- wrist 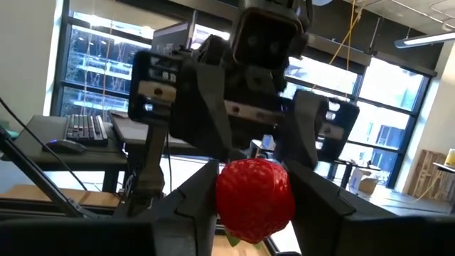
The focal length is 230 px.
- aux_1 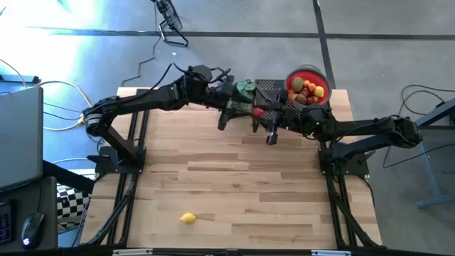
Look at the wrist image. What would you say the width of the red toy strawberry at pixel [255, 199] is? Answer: The breadth of the red toy strawberry at pixel [255, 199] is about 2.8 cm.
